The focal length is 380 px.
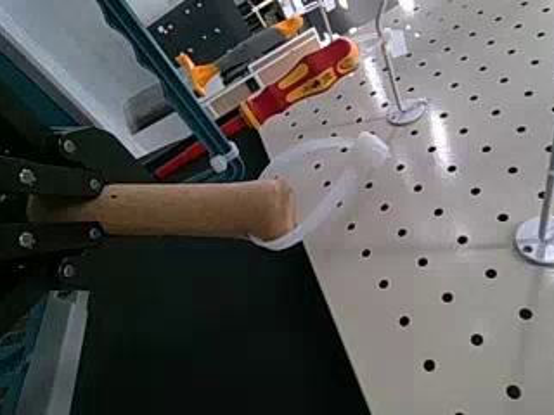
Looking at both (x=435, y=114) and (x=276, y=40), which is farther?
(x=276, y=40)

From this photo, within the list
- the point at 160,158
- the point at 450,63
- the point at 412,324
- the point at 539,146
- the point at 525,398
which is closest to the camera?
the point at 525,398

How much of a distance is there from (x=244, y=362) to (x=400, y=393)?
12.1 cm

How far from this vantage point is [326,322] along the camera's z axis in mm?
262

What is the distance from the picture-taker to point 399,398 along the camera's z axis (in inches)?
7.51

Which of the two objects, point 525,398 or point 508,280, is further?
point 508,280

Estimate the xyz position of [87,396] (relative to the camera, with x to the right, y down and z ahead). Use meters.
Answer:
(-0.157, 0.159, 0.324)

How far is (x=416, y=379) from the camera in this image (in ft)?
0.631

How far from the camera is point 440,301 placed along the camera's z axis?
212mm

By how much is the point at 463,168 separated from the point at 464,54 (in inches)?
5.97

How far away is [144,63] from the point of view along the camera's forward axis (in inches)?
6.88

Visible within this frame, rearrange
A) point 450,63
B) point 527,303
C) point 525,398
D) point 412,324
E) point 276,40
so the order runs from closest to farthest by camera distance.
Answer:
point 525,398 → point 527,303 → point 412,324 → point 450,63 → point 276,40

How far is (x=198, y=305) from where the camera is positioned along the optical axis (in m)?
0.331

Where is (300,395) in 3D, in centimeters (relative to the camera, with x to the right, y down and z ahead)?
(1.5, 12.1, 23.9)

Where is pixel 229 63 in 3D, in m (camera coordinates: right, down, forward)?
(-0.053, -0.165, 0.435)

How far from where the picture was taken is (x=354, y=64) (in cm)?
27.8

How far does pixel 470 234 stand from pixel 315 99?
0.253 meters

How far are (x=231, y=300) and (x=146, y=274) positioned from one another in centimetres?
12.3

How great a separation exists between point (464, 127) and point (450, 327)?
167mm

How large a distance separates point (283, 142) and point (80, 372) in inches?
11.33

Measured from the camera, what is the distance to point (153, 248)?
0.418 metres

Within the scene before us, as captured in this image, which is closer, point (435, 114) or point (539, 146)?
point (539, 146)

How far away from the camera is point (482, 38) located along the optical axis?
0.347 metres
